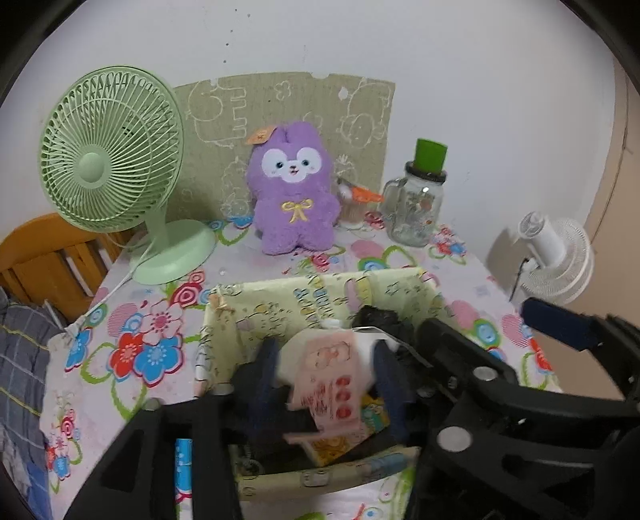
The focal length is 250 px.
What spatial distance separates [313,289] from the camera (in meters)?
0.208

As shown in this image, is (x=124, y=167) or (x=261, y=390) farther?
(x=124, y=167)

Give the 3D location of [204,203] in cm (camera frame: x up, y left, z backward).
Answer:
(15.5, 23.9, -44.2)

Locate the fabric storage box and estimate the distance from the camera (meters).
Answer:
(224, 316), 0.192 meters

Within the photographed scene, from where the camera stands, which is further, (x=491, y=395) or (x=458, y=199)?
(x=458, y=199)

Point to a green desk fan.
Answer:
[108, 160]

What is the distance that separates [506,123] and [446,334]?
64.6 cm

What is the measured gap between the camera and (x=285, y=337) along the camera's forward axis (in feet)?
0.775

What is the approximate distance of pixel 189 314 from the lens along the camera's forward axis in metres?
0.290

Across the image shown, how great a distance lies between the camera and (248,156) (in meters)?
0.399

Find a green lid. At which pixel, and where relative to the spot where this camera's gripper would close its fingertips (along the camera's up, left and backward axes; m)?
(431, 157), offset (0.226, -0.169, -0.192)

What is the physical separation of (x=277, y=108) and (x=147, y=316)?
0.393 metres

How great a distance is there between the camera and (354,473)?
0.317ft

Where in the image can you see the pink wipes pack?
[329,384]

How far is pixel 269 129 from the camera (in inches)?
13.74

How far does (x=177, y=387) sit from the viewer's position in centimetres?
21.4

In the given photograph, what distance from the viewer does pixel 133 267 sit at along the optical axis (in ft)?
1.083

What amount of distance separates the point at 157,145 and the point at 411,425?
11.97 inches

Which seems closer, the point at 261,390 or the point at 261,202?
the point at 261,390

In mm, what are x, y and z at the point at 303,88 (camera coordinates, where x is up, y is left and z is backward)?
(329, 32, -329)

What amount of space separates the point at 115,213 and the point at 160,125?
0.384 ft

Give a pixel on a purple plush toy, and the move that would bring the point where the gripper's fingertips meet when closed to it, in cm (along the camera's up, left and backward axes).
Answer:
[294,187], offset (17.0, 4.1, -21.3)
